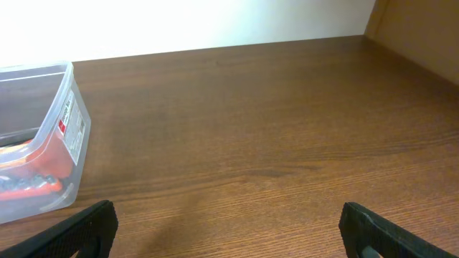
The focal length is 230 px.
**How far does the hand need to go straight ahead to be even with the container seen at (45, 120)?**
12.9 cm

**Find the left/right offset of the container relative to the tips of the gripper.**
17.3 cm left

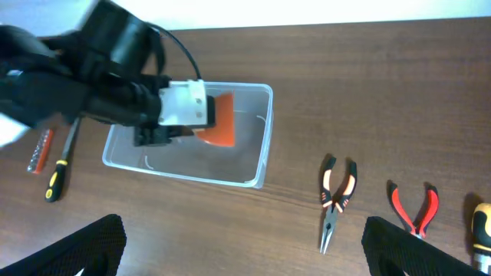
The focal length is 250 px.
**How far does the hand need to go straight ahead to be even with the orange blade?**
32.9 cm

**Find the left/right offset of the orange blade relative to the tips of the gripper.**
4.8 cm left

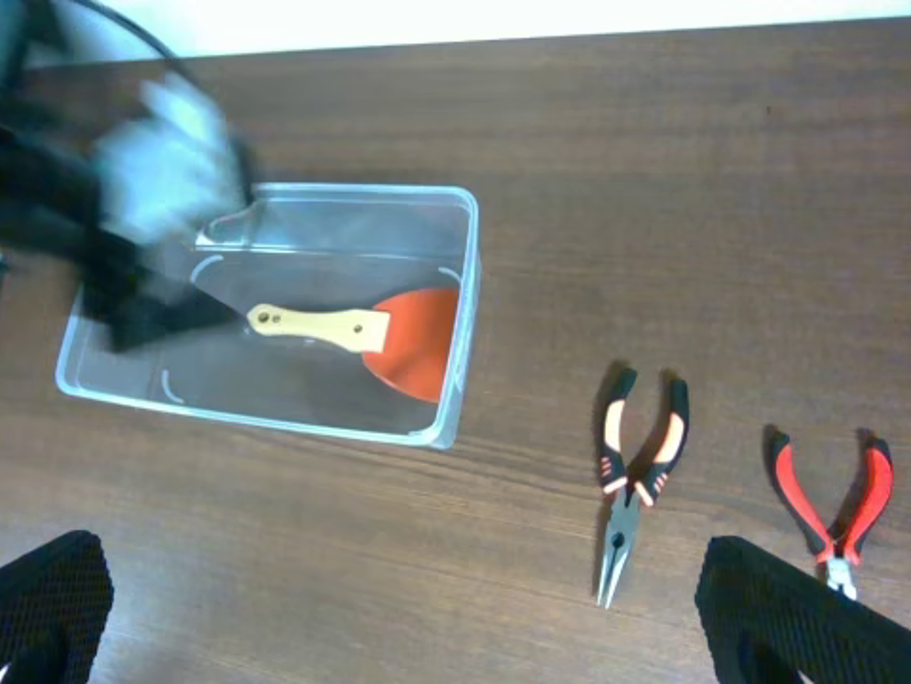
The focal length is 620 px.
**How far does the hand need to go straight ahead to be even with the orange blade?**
37.4 cm

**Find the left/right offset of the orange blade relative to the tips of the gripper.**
0.4 cm right

